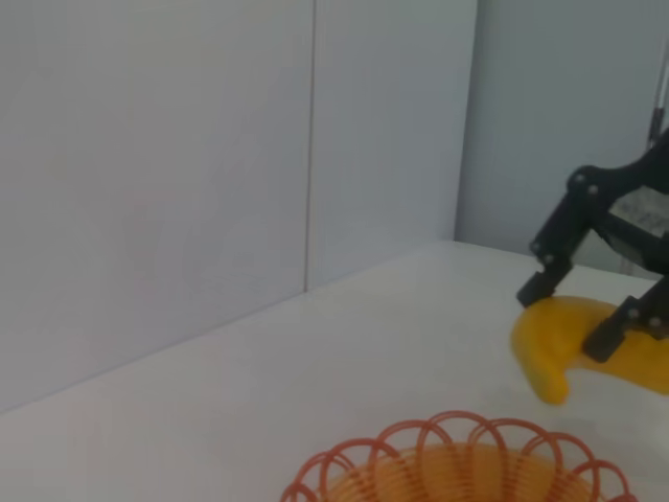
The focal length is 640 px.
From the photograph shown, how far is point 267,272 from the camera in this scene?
62.4cm

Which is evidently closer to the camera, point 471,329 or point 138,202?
point 138,202

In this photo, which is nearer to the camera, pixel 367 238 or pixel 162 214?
pixel 162 214

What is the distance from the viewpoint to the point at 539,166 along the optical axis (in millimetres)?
871

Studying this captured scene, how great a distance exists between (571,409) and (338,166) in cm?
33.9

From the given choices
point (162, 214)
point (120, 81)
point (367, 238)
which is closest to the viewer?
point (120, 81)

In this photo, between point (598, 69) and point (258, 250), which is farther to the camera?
point (598, 69)

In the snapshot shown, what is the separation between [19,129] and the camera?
0.40m

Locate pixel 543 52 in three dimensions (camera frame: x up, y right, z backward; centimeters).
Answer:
(26.3, 28.1, -83.9)

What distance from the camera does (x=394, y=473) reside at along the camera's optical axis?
0.33m

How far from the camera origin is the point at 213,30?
0.51 m

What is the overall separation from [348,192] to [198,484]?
1.327ft

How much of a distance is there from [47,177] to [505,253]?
62.2 centimetres

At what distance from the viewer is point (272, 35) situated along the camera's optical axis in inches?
22.09

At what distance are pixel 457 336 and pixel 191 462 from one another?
289 mm

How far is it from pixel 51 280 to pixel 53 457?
119 millimetres

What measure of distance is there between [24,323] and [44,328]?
16mm

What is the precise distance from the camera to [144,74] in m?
0.47

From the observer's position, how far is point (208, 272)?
561 mm

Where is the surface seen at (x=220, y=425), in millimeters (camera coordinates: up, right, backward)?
(-116, -73, -433)

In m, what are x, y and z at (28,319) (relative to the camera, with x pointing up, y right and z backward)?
(-0.044, -0.202, -0.435)

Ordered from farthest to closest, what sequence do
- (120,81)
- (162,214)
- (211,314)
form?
(211,314) > (162,214) > (120,81)

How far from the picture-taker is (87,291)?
1.532 feet
